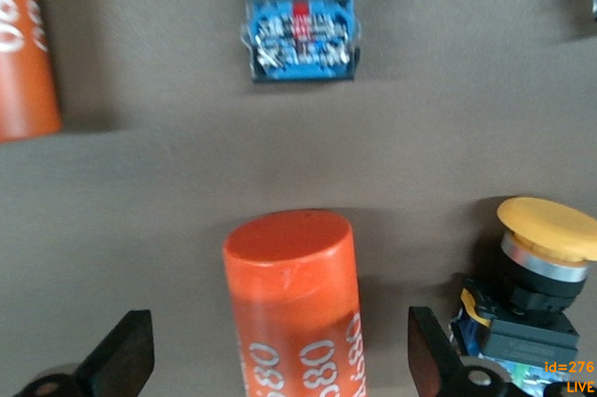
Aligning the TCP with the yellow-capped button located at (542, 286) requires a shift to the right.
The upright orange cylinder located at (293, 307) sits 29 mm from the gripper's fingertips.
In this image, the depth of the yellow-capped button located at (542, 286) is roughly 147 mm.
